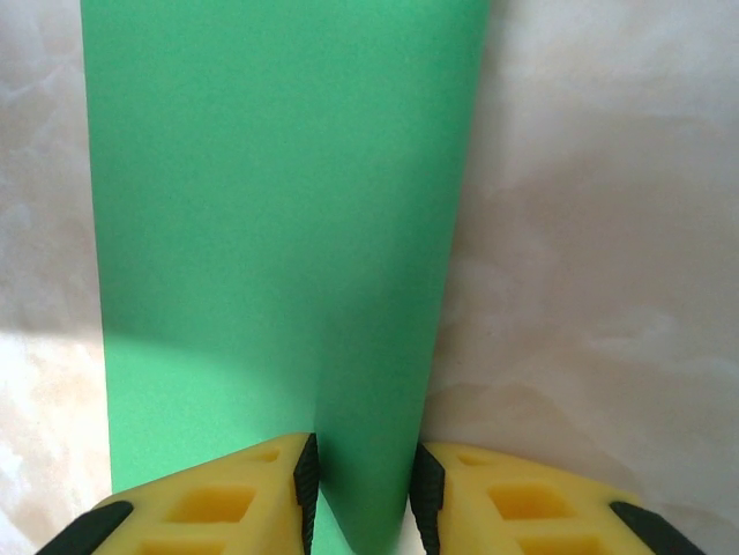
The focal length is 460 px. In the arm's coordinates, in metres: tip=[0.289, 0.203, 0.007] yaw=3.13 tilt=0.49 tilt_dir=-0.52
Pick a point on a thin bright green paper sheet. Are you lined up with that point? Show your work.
Thin bright green paper sheet: pixel (278, 141)
Going straight down, the gripper lands at: (372, 454)
Gap right in the picture ≈ -0.019 m
Gap up in the picture ≈ 0.062 m
Picture right, in the arm's axes = (cos(yaw), sin(yaw)) = (cos(3.13), sin(3.13)) = (-1.000, 0.012)
Picture up, in the arm's axes = (-sin(yaw), cos(yaw)) = (-0.012, -1.000)
Move = gap right * picture right + gap up * picture up = -0.019 * (-1.000, 0.012) + 0.062 * (-0.012, -1.000) = (0.018, -0.062) m
Target = tip + move = (0.289, 0.203) + (0.018, -0.062) = (0.307, 0.141) m
Distance to move = sqrt(0.018^2 + (-0.062)^2) = 0.065 m
Lined up (within 0.02 m)? 0.065 >= 0.02, so no
